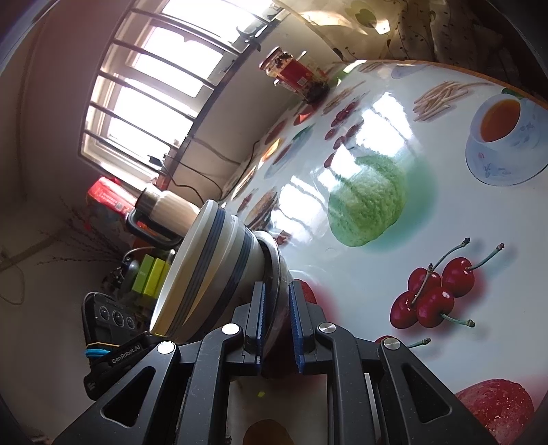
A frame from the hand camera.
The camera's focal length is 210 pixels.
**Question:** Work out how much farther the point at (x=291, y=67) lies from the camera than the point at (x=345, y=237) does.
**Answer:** 158 mm.

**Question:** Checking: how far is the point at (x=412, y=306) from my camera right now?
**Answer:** 82 mm.

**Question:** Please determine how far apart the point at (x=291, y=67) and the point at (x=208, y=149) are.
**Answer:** 467 mm.

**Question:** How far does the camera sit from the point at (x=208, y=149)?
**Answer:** 687 mm.

